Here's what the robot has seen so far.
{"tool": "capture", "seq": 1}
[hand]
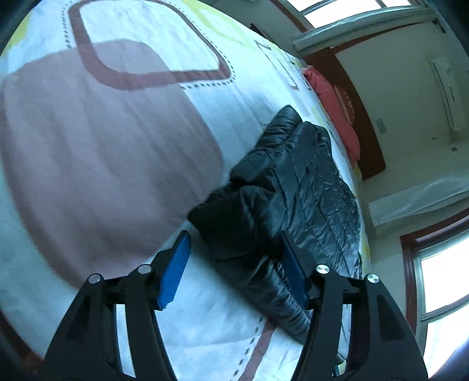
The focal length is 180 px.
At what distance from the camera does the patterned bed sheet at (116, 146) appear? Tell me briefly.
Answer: Roughly 9.5 centimetres from the viewpoint.
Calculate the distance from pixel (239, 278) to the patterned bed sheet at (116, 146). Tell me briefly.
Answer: Roughly 12.0 centimetres in a straight line.
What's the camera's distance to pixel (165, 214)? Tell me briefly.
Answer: Pixel (165, 214) sits about 10.9 centimetres away.
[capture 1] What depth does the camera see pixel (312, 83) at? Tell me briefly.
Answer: It's 108.0 centimetres away.
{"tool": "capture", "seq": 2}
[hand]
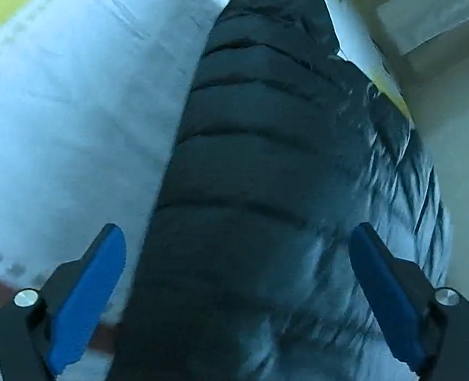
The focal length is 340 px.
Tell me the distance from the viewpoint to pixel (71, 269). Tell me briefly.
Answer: It's roughly 8.6 centimetres from the lens.
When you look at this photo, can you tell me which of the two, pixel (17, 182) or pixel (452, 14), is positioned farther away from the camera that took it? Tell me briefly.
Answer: I'd go with pixel (452, 14).
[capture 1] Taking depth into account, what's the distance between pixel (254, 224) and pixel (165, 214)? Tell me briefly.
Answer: My estimate is 5.6 centimetres.
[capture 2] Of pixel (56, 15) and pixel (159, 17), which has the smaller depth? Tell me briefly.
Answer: Pixel (56, 15) is closest.
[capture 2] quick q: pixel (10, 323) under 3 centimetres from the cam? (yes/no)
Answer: No.
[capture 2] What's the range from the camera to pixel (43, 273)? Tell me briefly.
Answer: Pixel (43, 273) sits about 13.7 centimetres away.
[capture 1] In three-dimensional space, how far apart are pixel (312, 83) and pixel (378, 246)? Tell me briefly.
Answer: About 125.3 centimetres.
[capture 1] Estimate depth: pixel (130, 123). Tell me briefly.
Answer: 10.6 centimetres, roughly.
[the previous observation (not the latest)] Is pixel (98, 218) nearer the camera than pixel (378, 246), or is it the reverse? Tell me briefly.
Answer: Pixel (98, 218) is in front.
